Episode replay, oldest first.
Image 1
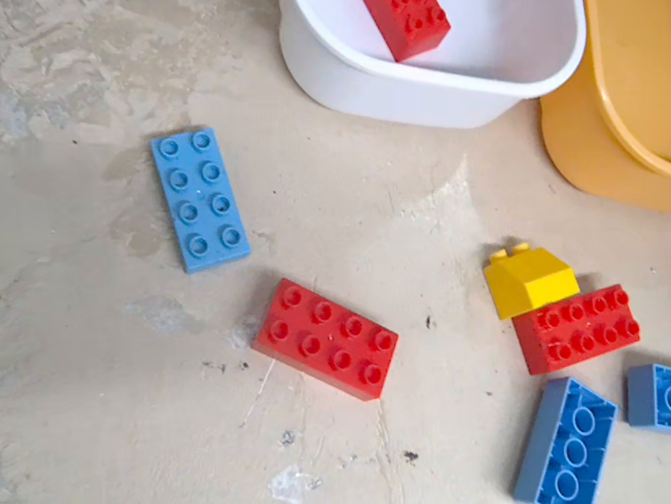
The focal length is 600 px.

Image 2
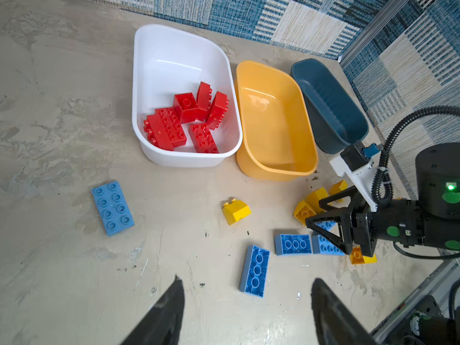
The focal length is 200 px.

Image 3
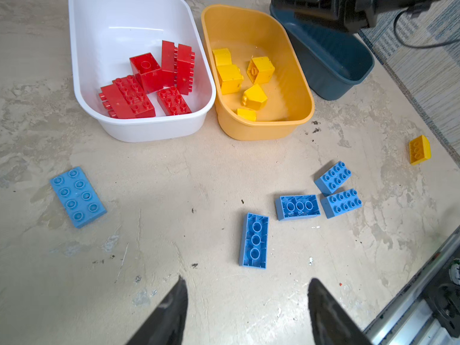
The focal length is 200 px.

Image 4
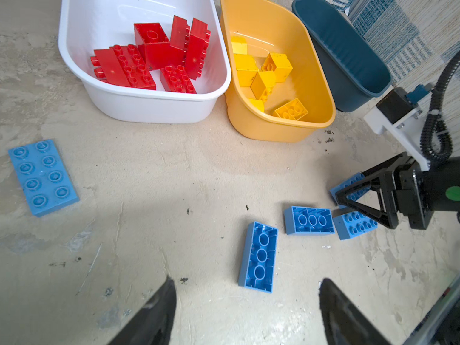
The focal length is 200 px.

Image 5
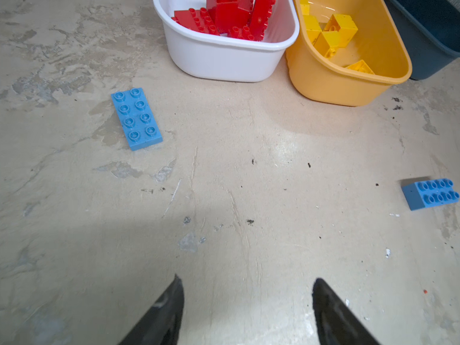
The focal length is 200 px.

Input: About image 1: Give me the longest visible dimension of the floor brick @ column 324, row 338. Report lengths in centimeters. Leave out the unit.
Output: 6.3
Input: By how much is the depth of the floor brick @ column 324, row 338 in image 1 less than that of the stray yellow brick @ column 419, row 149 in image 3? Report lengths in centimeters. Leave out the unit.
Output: 16.9
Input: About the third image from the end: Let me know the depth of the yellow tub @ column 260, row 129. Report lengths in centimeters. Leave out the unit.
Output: 30.1
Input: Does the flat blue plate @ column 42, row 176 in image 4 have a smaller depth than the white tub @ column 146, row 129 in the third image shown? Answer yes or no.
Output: Yes.
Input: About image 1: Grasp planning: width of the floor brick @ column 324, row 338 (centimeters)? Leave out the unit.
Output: 3.4
